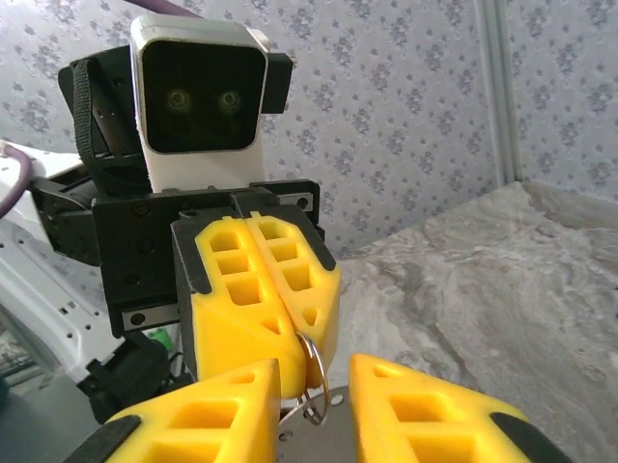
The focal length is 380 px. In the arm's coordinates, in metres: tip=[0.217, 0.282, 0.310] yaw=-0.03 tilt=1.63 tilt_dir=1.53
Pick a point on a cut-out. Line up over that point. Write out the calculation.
Cut-out: pixel (226, 240)
Where the gripper would land: below the picture
Gap right in the picture: about -0.026 m
Gap up in the picture: about 0.051 m
Picture right, in the arm's axes = (cos(yaw), sin(yaw)) = (cos(-0.03), sin(-0.03)) = (1.000, -0.030)
Picture up, in the arm's axes = (-sin(yaw), cos(yaw)) = (0.030, 1.000)
Move = gap right * picture right + gap up * picture up = -0.026 * (1.000, -0.030) + 0.051 * (0.030, 1.000) = (-0.024, 0.052) m
Target = tip + move = (0.217, 0.282) + (-0.024, 0.052) = (0.193, 0.334) m
Distance to move = sqrt((-0.024)^2 + 0.052^2) = 0.057 m
Lined up before moving (within 0.02 m)? 0.057 >= 0.02, so no
